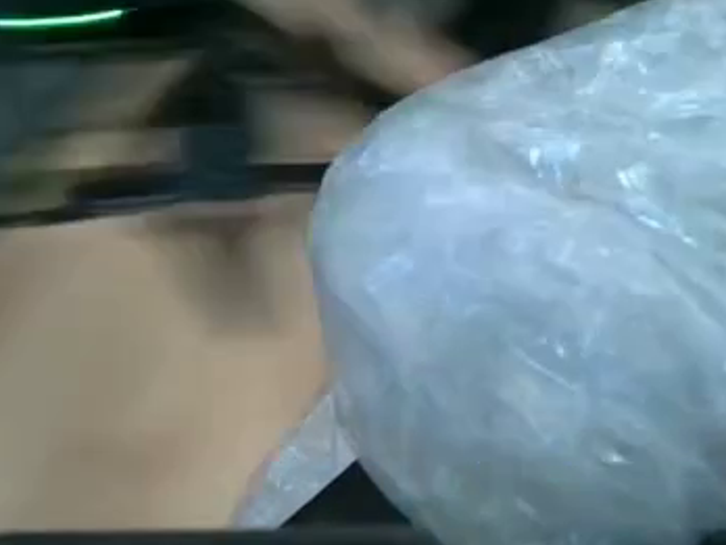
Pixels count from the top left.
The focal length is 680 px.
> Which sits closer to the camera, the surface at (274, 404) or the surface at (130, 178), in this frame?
surface at (130, 178)
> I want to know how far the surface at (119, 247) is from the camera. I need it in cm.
52.0
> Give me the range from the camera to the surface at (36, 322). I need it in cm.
47.3
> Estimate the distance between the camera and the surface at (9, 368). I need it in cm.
45.4
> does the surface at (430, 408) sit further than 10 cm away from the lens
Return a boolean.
False
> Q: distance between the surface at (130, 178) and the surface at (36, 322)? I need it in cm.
16.4
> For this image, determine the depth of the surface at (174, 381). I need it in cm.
48.9
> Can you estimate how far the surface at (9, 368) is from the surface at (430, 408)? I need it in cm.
45.0
